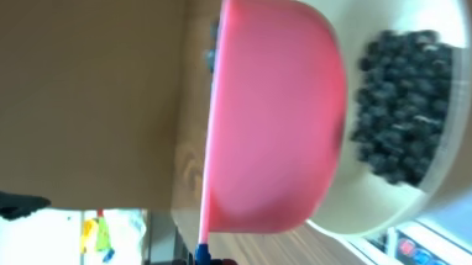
### Which horizontal direction does the scale seen at (447, 256) take toward the pink scoop seen at (279, 91) in this image, right or left? Return JSON.
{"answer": "left"}

### On the screen, to get to the pink scoop seen at (279, 91), which vertical direction does the scale seen at (447, 256) need to take? Return JSON.
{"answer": "up"}

### does moving the scale seen at (447, 256) to the pink scoop seen at (279, 91) mean bringing it closer to the camera or farther from the camera? Return JSON.
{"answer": "closer"}

